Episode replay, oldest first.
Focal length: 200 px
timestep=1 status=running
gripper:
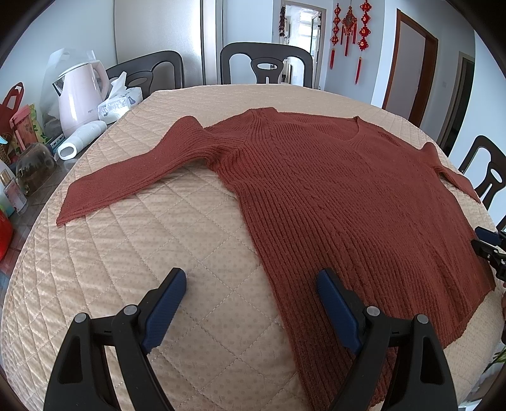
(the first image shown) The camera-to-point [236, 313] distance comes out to 10.1 cm.
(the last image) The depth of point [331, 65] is 240.9 cm.
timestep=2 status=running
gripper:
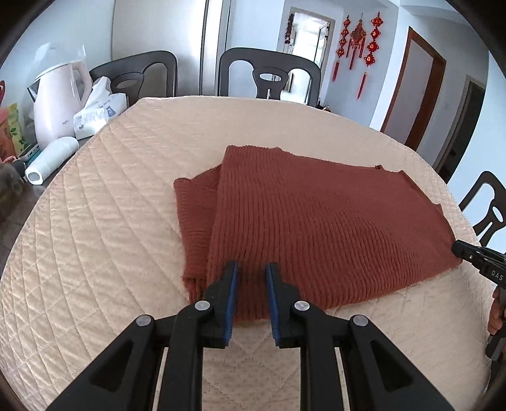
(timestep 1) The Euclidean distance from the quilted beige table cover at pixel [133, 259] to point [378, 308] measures 15.3 cm.
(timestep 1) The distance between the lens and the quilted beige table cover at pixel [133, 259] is 12.1 cm.
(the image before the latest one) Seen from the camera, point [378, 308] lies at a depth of 6.4 cm.
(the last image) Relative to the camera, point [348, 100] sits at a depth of 222.8 cm.
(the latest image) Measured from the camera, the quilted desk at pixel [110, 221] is 15.2 cm away.
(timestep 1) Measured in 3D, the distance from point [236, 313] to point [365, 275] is 8.6 cm.
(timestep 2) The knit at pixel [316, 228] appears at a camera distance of 15.1 cm.
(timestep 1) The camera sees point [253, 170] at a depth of 18.0 cm.
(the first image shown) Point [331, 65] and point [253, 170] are 368.5 cm apart.
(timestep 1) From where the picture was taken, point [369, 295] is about 9.7 cm away.
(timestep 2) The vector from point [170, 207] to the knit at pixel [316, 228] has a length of 13.2 cm.
